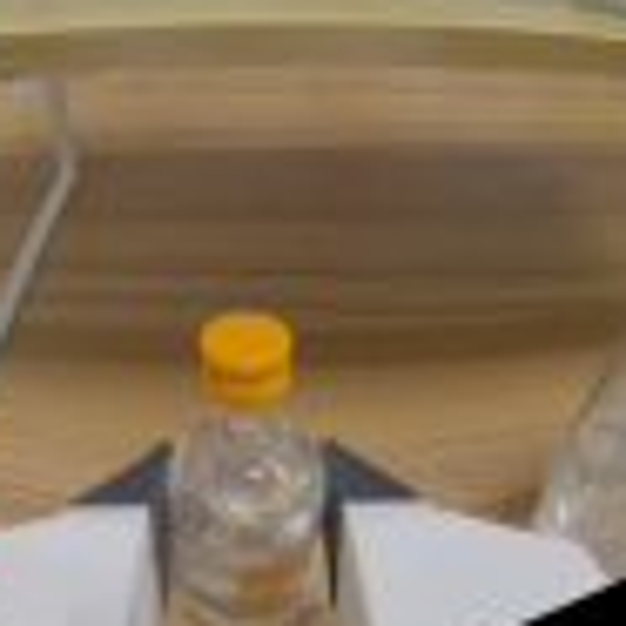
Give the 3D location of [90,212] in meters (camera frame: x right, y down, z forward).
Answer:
(-0.130, -0.056, 0.325)

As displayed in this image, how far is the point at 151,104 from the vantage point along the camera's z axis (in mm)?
434

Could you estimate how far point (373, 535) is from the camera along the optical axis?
0.096m

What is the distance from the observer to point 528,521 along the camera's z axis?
20.1 centimetres

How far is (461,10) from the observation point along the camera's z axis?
0.128 meters

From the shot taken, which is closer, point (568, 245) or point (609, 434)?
point (609, 434)

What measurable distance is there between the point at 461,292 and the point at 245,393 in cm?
21.1

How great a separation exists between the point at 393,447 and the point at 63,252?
198mm

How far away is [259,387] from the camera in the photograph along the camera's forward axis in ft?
0.328

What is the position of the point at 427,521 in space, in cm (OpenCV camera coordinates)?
(2.1, 3.7, 9.8)

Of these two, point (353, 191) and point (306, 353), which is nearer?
point (306, 353)

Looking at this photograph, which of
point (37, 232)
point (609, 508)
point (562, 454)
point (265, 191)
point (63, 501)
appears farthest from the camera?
point (265, 191)

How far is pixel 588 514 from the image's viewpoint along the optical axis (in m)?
0.142

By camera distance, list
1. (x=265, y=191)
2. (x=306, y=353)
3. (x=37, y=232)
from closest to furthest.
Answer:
(x=306, y=353), (x=37, y=232), (x=265, y=191)

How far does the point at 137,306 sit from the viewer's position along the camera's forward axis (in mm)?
273

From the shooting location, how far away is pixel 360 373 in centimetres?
25.2

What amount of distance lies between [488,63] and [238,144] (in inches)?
11.37

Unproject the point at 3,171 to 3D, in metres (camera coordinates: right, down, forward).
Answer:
(-0.208, -0.088, 0.350)

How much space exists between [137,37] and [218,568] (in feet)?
0.374

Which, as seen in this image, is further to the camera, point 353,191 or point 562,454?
point 353,191

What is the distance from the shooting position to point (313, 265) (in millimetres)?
303

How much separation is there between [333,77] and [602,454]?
1.419 feet

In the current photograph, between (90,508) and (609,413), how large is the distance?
122 millimetres
